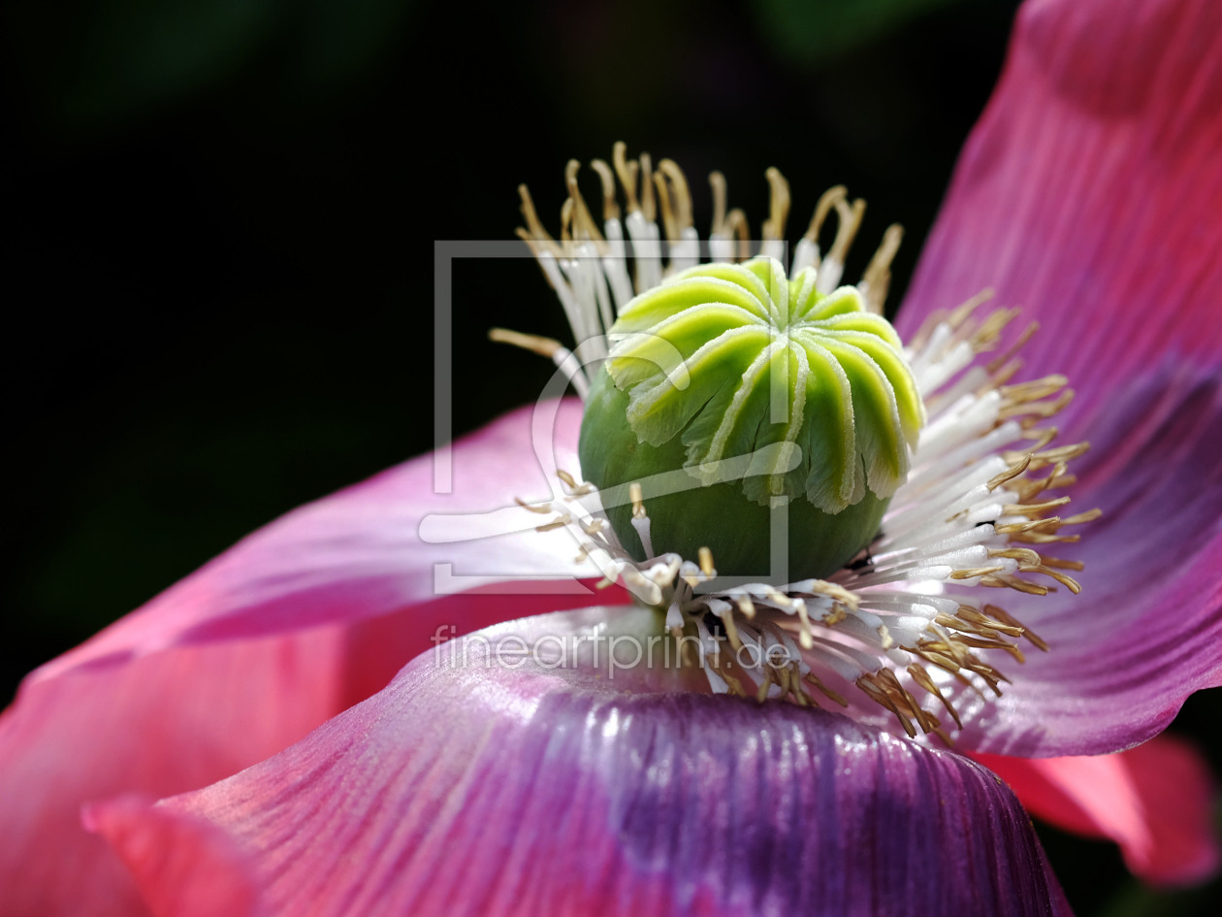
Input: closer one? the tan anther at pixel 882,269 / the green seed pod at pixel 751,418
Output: The green seed pod
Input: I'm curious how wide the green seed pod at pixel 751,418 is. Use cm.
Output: 1.7cm
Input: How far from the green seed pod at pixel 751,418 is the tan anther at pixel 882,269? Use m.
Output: 0.027m
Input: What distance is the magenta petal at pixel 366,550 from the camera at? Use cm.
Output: 11.2cm
